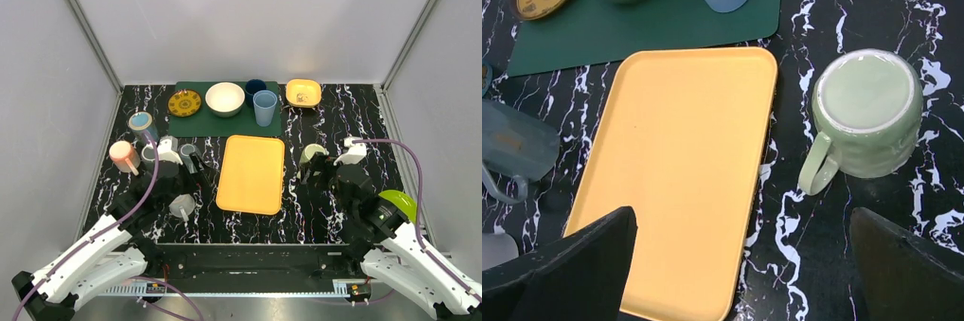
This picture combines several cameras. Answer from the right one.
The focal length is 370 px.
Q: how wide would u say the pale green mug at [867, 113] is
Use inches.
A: Roughly 3.3 inches
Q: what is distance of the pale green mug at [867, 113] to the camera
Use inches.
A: Roughly 10.7 inches
